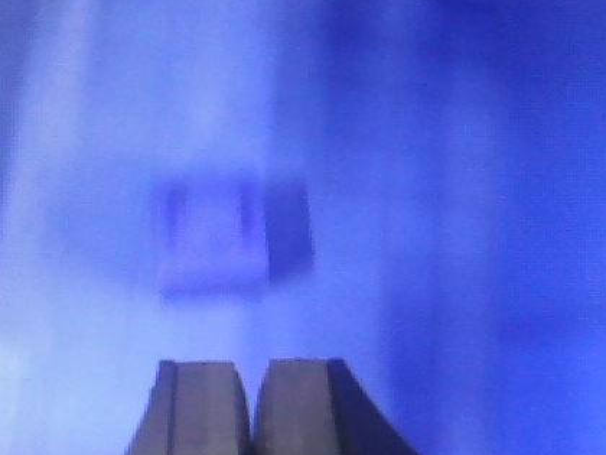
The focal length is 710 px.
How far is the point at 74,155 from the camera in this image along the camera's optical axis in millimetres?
358

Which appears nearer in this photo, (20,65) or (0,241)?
(0,241)

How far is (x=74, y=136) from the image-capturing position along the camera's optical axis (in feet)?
1.187

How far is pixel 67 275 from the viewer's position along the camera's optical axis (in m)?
0.338

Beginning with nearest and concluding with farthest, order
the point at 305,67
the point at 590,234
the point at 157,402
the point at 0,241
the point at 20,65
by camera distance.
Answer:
the point at 157,402 → the point at 590,234 → the point at 0,241 → the point at 20,65 → the point at 305,67

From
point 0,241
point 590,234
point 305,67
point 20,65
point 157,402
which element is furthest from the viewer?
point 305,67

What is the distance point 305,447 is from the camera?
8.9 cm

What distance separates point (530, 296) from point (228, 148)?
167 millimetres

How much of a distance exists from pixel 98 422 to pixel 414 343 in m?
0.156

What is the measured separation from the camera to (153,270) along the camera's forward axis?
1.135 feet

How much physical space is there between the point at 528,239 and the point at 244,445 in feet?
0.945

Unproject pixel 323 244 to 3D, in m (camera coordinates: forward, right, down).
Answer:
(0.371, 0.011, 0.009)

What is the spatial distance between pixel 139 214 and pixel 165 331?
6.1 cm

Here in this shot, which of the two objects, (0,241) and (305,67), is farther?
(305,67)

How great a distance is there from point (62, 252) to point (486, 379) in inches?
8.48

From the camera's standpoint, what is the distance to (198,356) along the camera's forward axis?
0.331 metres

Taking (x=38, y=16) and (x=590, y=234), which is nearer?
(x=590, y=234)

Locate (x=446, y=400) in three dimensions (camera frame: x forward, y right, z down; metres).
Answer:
(0.353, 0.069, 0.084)

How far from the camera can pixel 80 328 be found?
33.1 cm

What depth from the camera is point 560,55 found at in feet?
1.147

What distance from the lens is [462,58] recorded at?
0.425m

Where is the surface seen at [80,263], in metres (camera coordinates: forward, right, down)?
(0.341, -0.108, 0.018)

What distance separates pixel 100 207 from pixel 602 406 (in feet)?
0.784
